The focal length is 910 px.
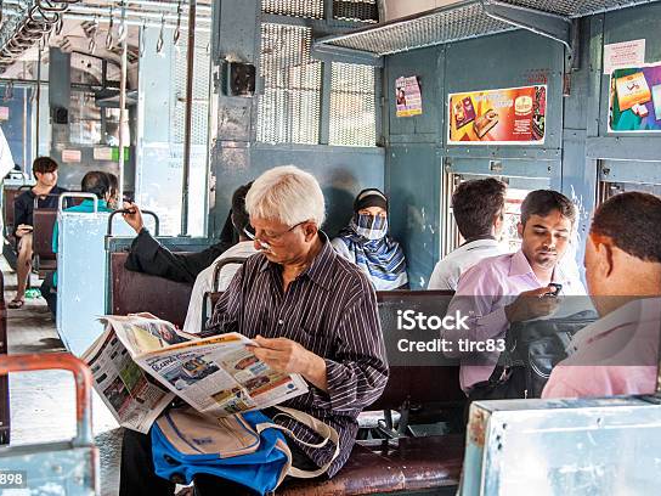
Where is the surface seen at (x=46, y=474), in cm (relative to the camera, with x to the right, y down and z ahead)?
(-44, 36, 142)

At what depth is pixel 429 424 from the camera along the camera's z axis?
4.04 meters

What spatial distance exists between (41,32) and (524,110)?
5381mm

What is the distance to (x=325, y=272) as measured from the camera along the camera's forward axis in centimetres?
266

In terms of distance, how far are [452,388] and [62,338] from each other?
13.7 feet

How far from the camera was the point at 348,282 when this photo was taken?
2.64 metres

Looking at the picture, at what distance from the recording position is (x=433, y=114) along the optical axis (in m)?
5.45

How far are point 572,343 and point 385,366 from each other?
0.67m

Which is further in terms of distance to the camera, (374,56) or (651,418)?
(374,56)

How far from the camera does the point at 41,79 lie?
16.8 m

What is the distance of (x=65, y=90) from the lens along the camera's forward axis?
46.2 feet

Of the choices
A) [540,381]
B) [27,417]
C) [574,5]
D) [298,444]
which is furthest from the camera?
[27,417]

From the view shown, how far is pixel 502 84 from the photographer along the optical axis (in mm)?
4773

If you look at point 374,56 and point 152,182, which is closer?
point 374,56

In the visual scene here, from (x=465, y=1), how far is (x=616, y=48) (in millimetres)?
721

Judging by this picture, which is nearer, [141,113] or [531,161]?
[531,161]

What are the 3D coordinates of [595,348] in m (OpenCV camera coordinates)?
(0.54, 0.20, 1.86)

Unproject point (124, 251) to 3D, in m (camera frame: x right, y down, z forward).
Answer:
(-1.09, 0.02, 4.80)

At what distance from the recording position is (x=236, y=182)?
5.53 meters

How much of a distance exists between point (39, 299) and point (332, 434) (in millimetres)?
7889

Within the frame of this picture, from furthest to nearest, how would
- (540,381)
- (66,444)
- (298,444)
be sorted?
(540,381) → (298,444) → (66,444)

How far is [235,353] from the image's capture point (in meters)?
2.33

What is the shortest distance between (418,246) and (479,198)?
71.0 inches
